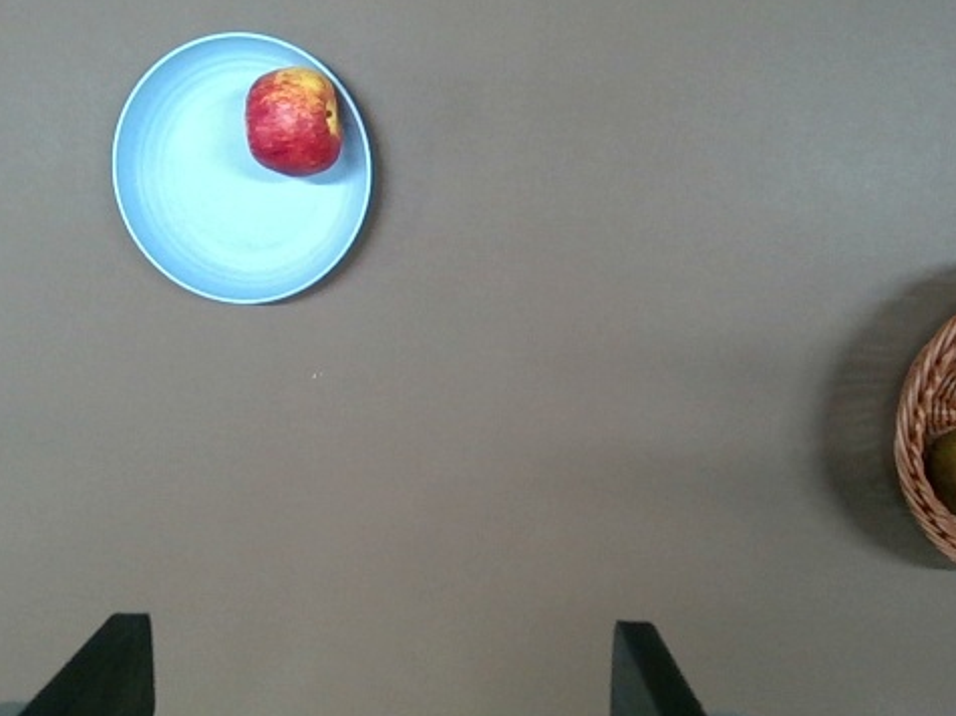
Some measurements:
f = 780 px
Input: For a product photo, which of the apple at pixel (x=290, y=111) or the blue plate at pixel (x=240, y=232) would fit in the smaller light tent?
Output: the apple
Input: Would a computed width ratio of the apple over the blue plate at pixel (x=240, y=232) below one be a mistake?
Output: no
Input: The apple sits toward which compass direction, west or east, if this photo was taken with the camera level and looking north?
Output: west
